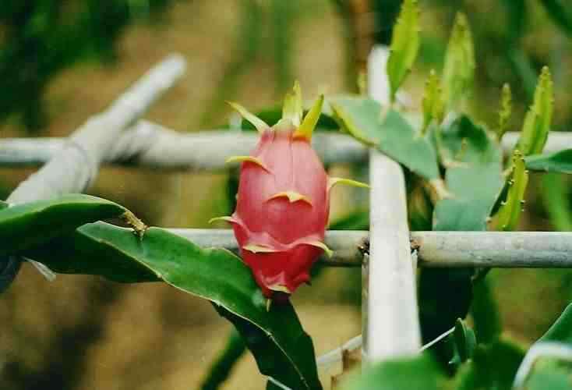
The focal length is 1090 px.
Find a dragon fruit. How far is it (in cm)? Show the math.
Position in the image: (282, 200)
Edge pixels: (276, 298), (296, 83)
Apparent size = √((296 - 276)² + (298 - 83)²) = 216 px
Real size ≈ 12.9 cm
Distance from the camera = focal length · real size / apparent size = 1090 · 12.9 / 216 = 65.1 cm
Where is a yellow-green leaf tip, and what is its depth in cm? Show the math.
Position in the image: (310, 120)
Edge pixels: (301, 137), (323, 95)
Apparent size = √((323 - 301)² + (137 - 95)²) = 47 px
Real size ≈ 2.9 cm
Distance from the camera = focal length · real size / apparent size = 1090 · 2.9 / 47 = 67.3 cm
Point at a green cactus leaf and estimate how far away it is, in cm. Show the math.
Position in the image: (458, 214)
Edge pixels: (437, 354), (474, 125)
Apparent size = √((474 - 437)² + (354 - 125)²) = 232 px
Real size ≈ 17.3 cm
Distance from the camera = focal length · real size / apparent size = 1090 · 17.3 / 232 = 81.3 cm
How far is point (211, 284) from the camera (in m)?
0.657
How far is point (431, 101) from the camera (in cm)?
81.8
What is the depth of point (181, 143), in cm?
96.9
